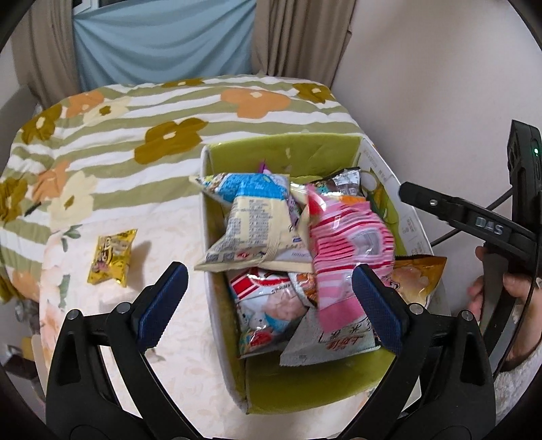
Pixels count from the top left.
In this photo, of the pink packet at pixel (349, 250) and the spot at (219, 228), the more distant one is the spot at (219, 228).
Of the gold packet at pixel (111, 255) and the spot at (184, 279), the one nearer the lens is the spot at (184, 279).
Relative to the camera, the flowered bedspread at pixel (101, 142) sits at a depth of 23.5 inches.
Relative to the camera, the green box at pixel (288, 152) sits at a depth of 11.5 inches.
